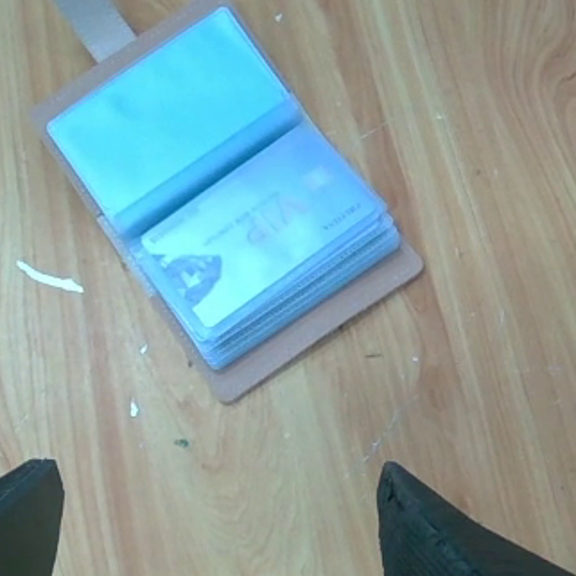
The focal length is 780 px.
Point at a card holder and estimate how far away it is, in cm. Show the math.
Position in the image: (244, 221)
Edges: (92, 209), (282, 79)
Span in pixels = √((282 − 92)² + (209 − 79)²) = 230 px
Real span ≈ 9.9 cm
Distance from the camera = focal length × real span / span in pixels = 780 × 9.9 / 230 = 33.6 cm
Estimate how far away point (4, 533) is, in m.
0.117
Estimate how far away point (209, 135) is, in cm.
33.2
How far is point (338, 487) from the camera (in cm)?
31.3
